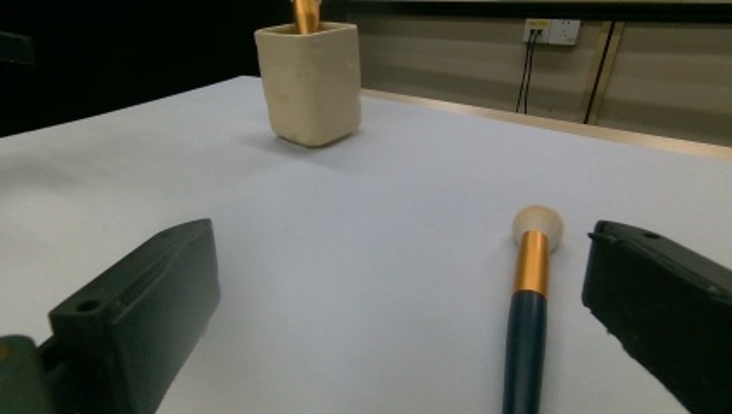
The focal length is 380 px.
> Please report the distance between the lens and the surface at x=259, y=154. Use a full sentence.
The surface at x=259, y=154 appears at a camera distance of 378 mm.
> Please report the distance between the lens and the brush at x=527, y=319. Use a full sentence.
The brush at x=527, y=319 appears at a camera distance of 170 mm.
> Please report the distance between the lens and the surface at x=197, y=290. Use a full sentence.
The surface at x=197, y=290 appears at a camera distance of 79 mm.
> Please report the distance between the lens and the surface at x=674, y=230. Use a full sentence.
The surface at x=674, y=230 appears at a camera distance of 245 mm.
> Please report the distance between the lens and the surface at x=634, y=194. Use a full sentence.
The surface at x=634, y=194 appears at a camera distance of 285 mm.
